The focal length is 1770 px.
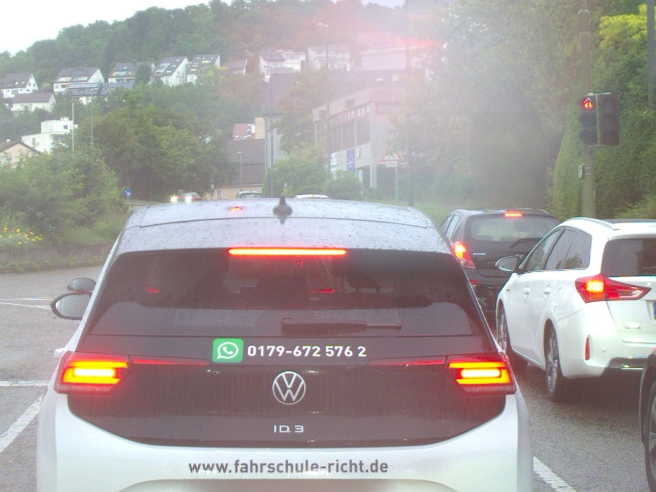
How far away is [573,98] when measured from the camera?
4392 centimetres

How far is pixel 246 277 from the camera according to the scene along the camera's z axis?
5.78 metres

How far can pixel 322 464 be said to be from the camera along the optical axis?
225 inches

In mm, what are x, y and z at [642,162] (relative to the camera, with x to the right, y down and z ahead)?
(5698, -1501, 32235)

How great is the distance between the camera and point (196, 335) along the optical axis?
229 inches

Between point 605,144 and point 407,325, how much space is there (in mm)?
23871

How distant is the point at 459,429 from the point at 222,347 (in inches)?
33.6

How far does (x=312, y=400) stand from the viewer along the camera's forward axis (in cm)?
575

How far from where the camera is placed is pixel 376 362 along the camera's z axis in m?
5.82

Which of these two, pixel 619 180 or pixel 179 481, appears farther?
pixel 619 180

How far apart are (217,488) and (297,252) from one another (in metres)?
0.80

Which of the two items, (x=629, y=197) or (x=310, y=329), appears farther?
(x=629, y=197)

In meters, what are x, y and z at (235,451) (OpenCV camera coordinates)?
(-0.30, 0.67, 5.79)

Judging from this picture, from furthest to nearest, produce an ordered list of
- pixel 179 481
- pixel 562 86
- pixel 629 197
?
pixel 562 86, pixel 629 197, pixel 179 481

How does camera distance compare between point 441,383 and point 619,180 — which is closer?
point 441,383

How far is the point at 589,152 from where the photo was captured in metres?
35.3

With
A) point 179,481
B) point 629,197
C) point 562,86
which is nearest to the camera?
point 179,481

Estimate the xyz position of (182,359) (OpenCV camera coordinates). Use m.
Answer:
(-0.48, 0.37, 5.77)

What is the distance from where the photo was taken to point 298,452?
18.8 feet

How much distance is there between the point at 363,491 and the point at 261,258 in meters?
0.82

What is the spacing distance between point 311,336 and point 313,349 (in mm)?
48

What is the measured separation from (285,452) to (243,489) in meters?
0.19

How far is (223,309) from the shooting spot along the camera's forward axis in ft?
19.2
